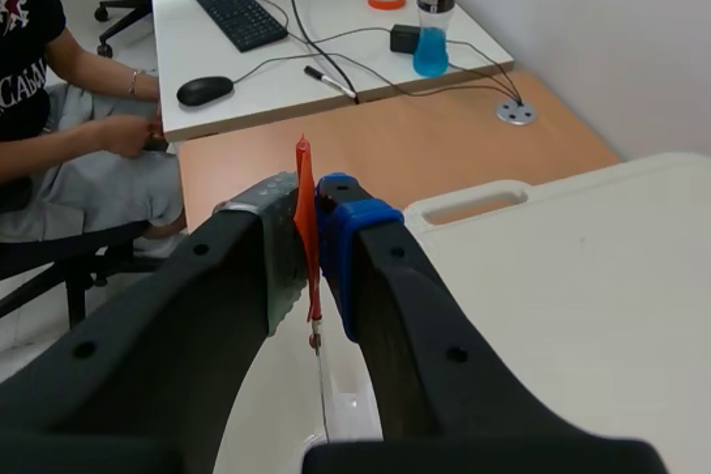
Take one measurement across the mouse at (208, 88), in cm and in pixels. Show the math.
Real size ≈ 10.2 cm
Edges: (178, 99), (231, 81)
Size in pixels = √((231 - 178)² + (99 - 81)²) = 56 px
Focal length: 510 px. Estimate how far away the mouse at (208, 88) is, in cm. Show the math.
Depth = focal length × real size / size in pixels = 510 × 10.2 / 56 = 92.9 cm
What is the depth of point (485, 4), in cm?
110.4
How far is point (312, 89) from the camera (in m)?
0.96
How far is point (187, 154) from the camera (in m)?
0.85
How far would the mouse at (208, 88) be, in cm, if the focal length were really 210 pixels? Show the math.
Depth = focal length × real size / size in pixels = 210 × 10.2 / 56 = 38.2 cm
